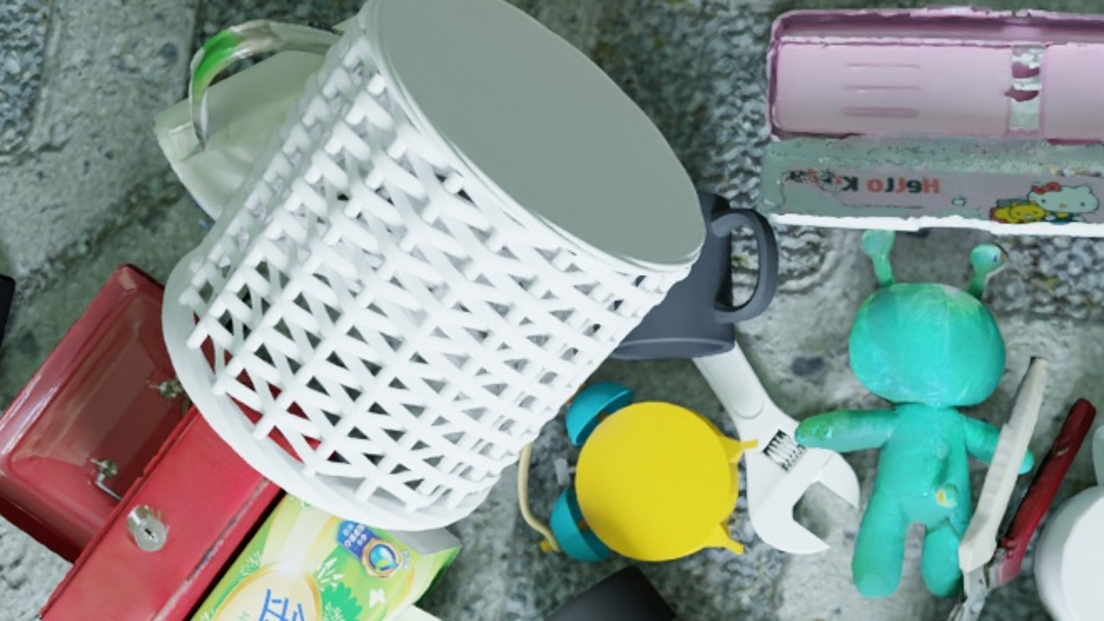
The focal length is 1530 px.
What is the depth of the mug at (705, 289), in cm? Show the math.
Edges: (719, 195), (630, 360)
Real size ≈ 9.7 cm
Apparent size = sqrt((719 - 630)^2 + (360 - 195)^2) = 187 px
Depth = focal length * real size / apparent size = 1530 * 9.7 / 187 = 79.4 cm
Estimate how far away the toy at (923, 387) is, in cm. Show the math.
Edges: (893, 233), (854, 576)
Real size ≈ 18.0 cm
Apparent size = sqrt((893 - 854)^2 + (576 - 233)^2) = 345 px
Depth = focal length * real size / apparent size = 1530 * 18.0 / 345 = 79.8 cm
